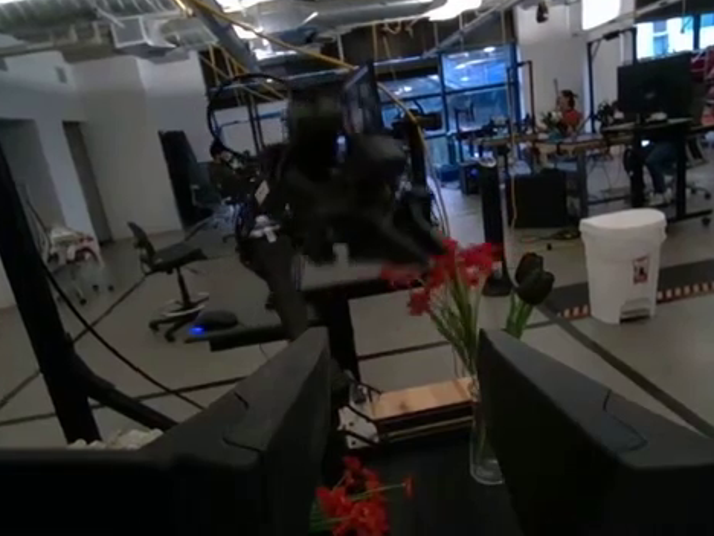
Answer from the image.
[INFO] real length of the white bin: 0.65 m.
[INFO] measured depth of the white bin: 2.79 m.
